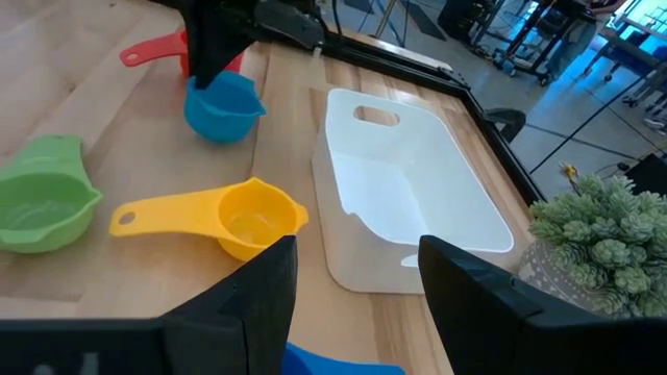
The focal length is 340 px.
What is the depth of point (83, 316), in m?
0.210
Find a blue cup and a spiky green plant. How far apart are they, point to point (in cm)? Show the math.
Blue cup: at (227, 121), depth ≈ 32.4 cm
Spiky green plant: at (600, 224), depth ≈ 28.6 cm
Gap in the image plane ≈ 34.4 cm
Depth gap = 32.4 - 28.6 = 3.8 cm
Distance = sqrt(gap in the image plane^2 + depth gap^2) = sqrt(34.4^2 + 3.8^2) = 34.6 cm
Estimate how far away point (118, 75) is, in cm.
38.6
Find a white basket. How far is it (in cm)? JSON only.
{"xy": [399, 188], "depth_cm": 41.3}
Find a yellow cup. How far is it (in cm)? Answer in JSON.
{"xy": [246, 214], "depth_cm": 29.3}
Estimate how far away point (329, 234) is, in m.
0.296
